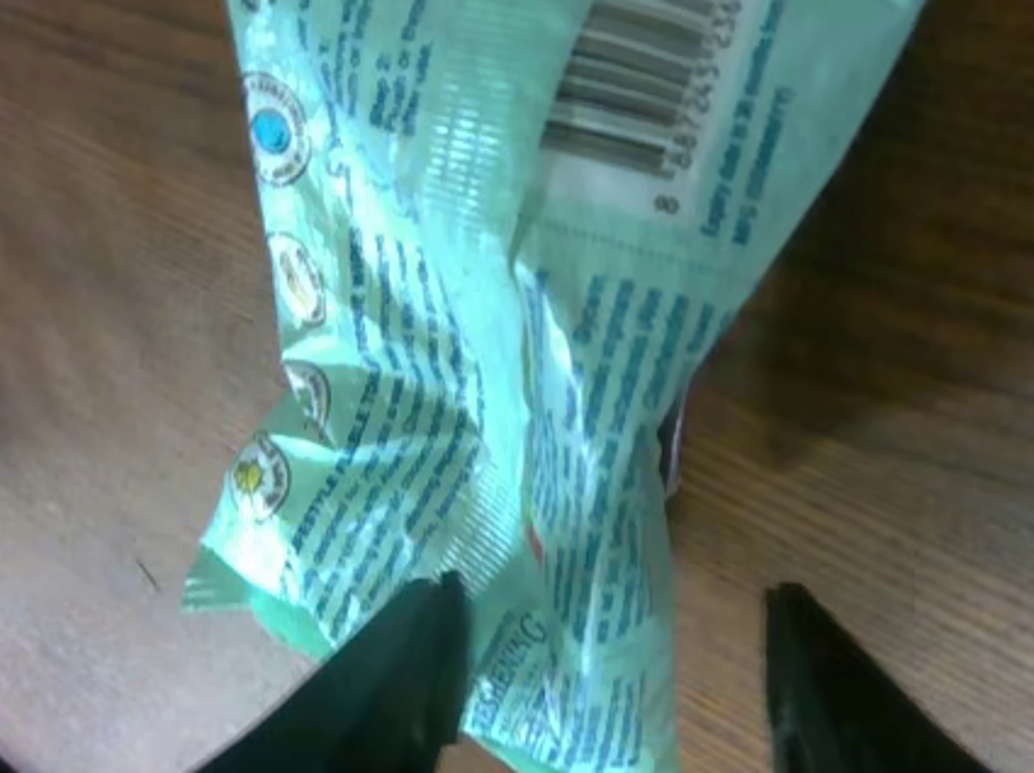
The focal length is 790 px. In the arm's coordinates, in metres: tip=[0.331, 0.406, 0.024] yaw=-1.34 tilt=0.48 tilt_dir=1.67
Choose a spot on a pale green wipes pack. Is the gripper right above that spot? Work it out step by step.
Pale green wipes pack: pixel (563, 83)
Spot straight below the gripper: (594, 627)
Offset right in the image ≈ -0.001 m
Offset up in the image ≈ 0.063 m
Image right, in the arm's axes = (cos(yaw), sin(yaw)) = (cos(-1.34), sin(-1.34)) = (0.229, -0.973)
Image up, in the arm's axes = (-sin(yaw), cos(yaw)) = (0.973, 0.229)
Move = offset right · image right + offset up · image up = -0.001 · (0.229, -0.973) + 0.063 · (0.973, 0.229) = (0.061, 0.015) m
Target = tip + move = (0.331, 0.406) + (0.061, 0.015) = (0.392, 0.421) m
Length of the move = √(0.061² + 0.015²) = 0.063 m
Lined up (within 0.02 m)? 0.063 ≥ 0.02, so no
